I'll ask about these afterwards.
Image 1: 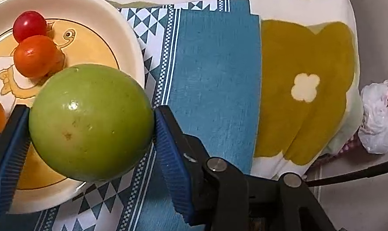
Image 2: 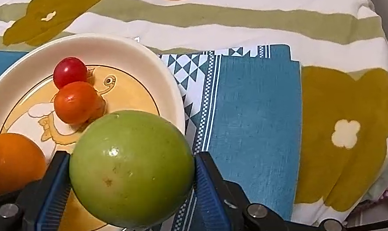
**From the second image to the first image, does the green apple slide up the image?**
Yes

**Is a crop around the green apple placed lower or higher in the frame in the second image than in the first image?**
Lower

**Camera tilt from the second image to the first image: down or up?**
Down

